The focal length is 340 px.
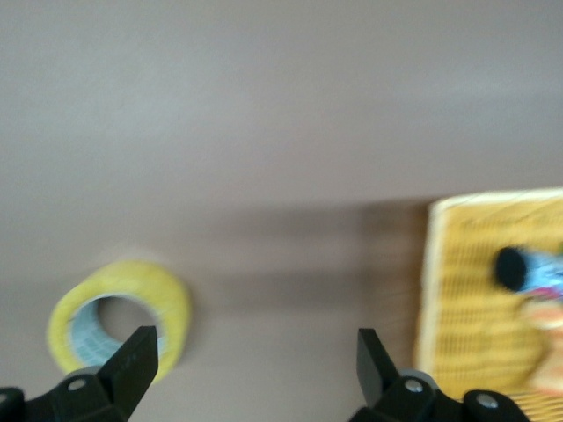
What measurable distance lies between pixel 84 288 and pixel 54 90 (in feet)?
0.58

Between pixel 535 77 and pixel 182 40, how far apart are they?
347 millimetres

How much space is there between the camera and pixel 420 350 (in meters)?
0.32

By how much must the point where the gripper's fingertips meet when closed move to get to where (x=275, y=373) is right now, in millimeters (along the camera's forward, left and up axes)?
(201, -2, -113)

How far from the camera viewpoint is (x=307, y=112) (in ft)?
1.06

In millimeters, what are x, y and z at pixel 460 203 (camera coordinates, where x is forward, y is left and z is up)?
(283, -148, 7)

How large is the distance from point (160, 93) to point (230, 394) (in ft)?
1.03

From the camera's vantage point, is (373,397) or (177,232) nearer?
(373,397)

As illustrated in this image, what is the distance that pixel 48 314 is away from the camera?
1.086 ft

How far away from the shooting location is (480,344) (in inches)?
14.92

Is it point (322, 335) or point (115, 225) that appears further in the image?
point (322, 335)

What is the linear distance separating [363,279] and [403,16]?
259 mm

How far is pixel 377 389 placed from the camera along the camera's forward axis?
117mm

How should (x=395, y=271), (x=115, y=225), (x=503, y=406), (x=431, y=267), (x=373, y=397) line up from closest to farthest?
(x=503, y=406) → (x=373, y=397) → (x=431, y=267) → (x=115, y=225) → (x=395, y=271)

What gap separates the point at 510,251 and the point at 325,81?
9.84 inches

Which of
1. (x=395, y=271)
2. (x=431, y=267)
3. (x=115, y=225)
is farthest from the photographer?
(x=395, y=271)

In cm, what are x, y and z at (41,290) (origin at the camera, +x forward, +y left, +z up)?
(32.7, 23.4, -7.6)

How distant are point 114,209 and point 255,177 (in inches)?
5.39

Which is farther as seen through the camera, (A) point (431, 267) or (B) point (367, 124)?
(B) point (367, 124)

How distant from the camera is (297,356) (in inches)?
14.32

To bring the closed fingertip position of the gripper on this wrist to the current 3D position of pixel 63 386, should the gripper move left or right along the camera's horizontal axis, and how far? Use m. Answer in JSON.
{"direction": "left", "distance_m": 0.056}

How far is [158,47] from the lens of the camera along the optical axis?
0.30 meters

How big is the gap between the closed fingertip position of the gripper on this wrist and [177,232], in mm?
195

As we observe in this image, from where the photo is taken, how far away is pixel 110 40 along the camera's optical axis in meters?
0.30

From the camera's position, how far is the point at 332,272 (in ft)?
1.15

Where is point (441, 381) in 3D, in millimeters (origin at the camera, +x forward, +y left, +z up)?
(383, -179, -193)

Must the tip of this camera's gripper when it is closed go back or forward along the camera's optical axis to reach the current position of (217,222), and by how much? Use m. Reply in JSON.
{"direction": "forward", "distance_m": 0.169}
